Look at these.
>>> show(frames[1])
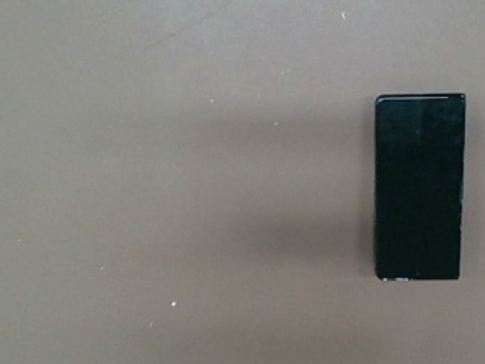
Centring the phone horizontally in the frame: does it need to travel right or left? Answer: left
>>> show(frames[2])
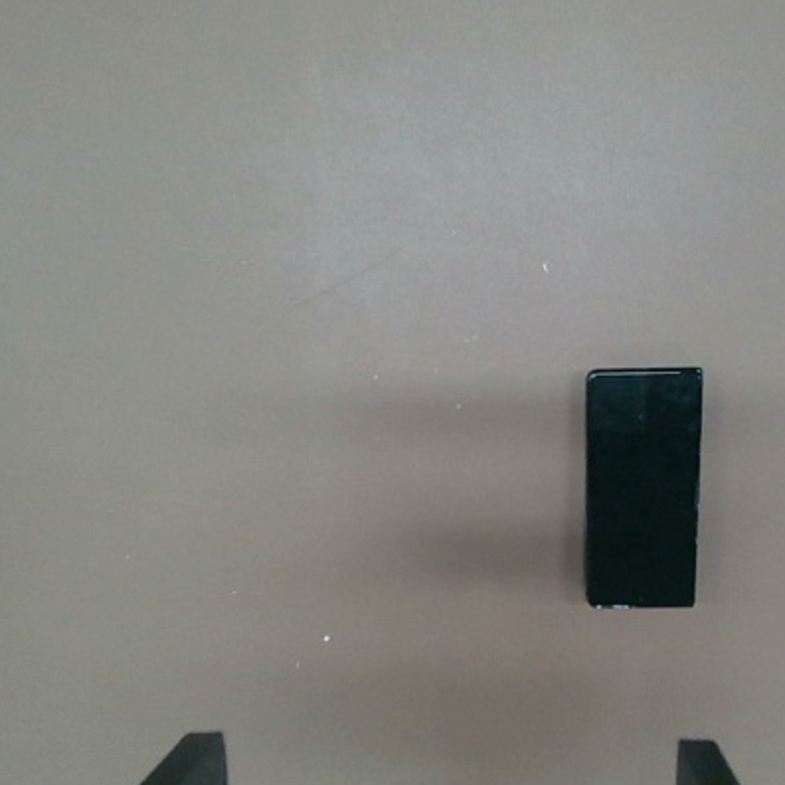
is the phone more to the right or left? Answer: right
